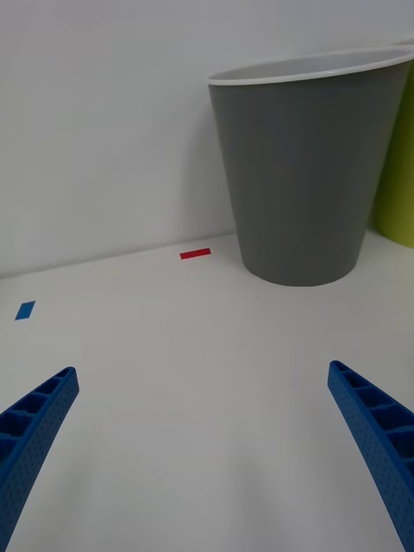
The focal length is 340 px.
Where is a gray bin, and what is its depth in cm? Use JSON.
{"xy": [304, 161], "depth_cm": 31.7}
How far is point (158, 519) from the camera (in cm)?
22.7
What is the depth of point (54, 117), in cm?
42.3
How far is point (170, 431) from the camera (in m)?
0.280
